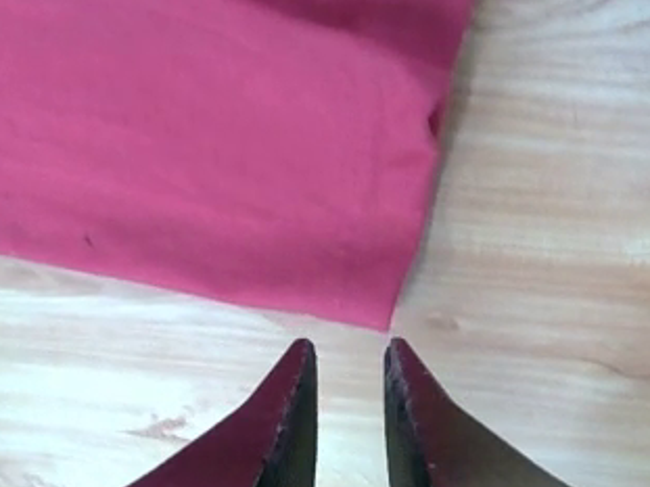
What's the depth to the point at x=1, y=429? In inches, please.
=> 12.0 inches
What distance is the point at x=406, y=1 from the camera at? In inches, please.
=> 7.7 inches
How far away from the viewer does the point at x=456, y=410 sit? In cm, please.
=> 10.9 centimetres
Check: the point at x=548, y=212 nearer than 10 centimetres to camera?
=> no
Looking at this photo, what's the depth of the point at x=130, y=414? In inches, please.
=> 11.4 inches
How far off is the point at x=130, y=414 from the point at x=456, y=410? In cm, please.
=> 20.4 centimetres
